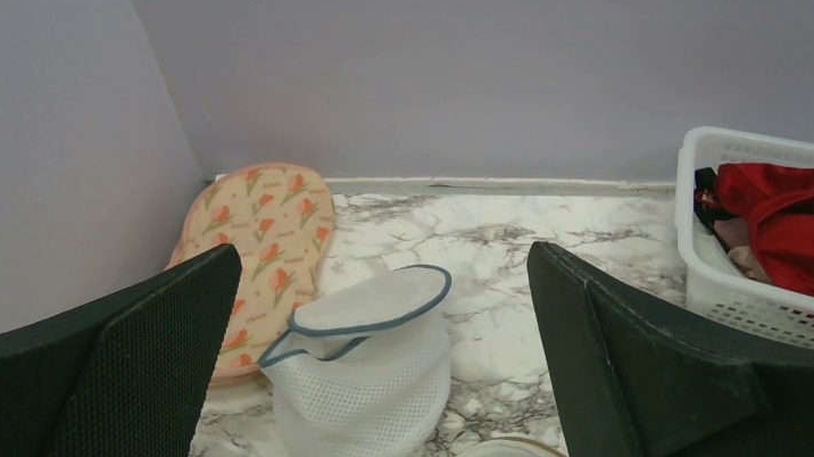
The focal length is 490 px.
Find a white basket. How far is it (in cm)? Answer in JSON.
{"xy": [802, 321], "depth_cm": 44.4}
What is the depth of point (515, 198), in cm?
68.0
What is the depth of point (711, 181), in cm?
58.6
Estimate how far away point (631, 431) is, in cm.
8.5
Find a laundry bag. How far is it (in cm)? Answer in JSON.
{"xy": [357, 362], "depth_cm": 43.2}
